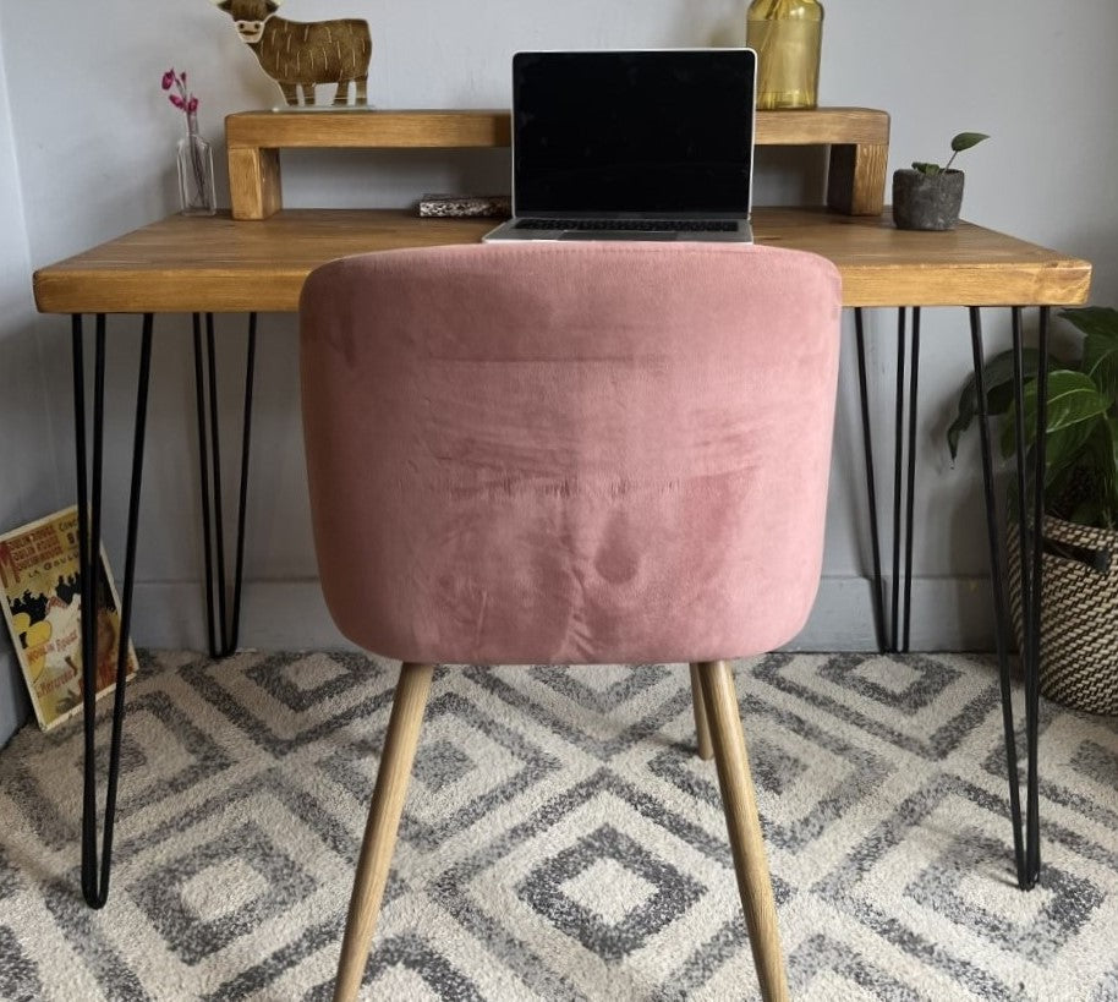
the glass bud vase seen at 196,175 length estimate	0.11 metres
the laptop keyboard length estimate	0.27 metres
gripper opening for the glass bud vase seen at 196,175	0.05 metres
breadth of the concrete plant pot	0.08 metres
